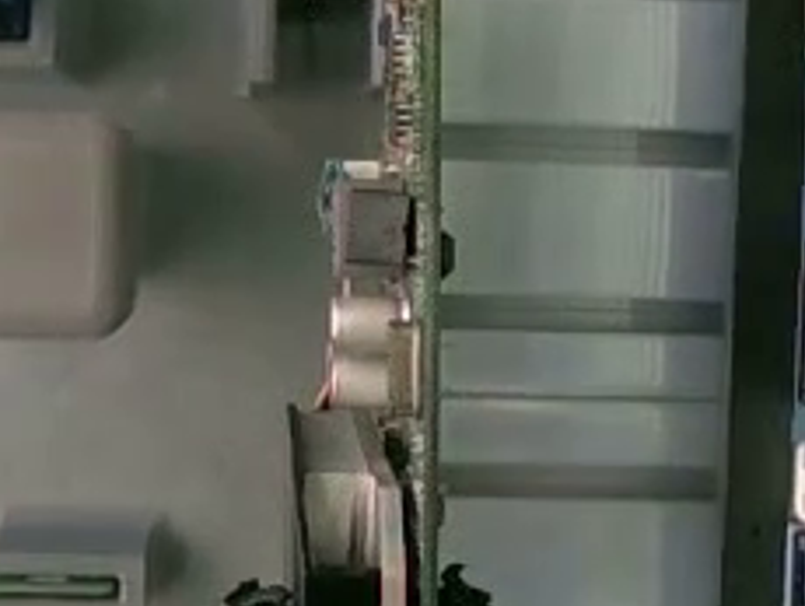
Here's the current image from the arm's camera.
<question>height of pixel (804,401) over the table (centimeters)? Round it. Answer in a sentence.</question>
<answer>Its height is 2 centimeters.</answer>
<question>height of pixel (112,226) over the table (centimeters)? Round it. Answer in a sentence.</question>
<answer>Its height is 15 centimeters.</answer>
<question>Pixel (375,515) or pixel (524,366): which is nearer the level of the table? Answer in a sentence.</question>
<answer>It's pixel (524,366).</answer>
